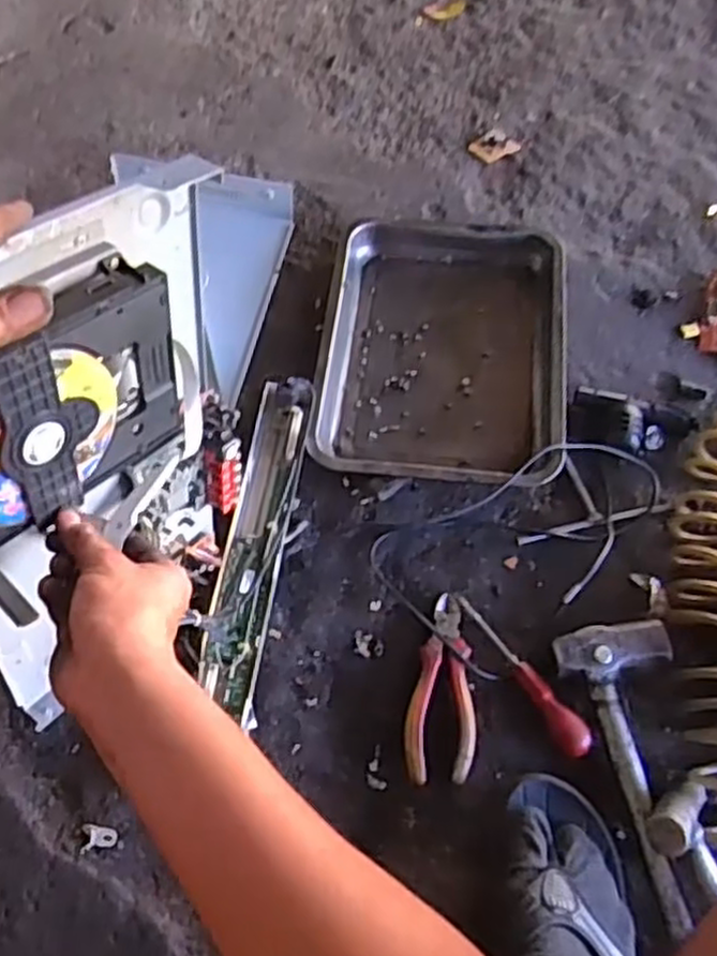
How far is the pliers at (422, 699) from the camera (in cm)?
74.5
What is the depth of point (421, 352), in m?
0.875
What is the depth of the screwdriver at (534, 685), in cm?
74.8
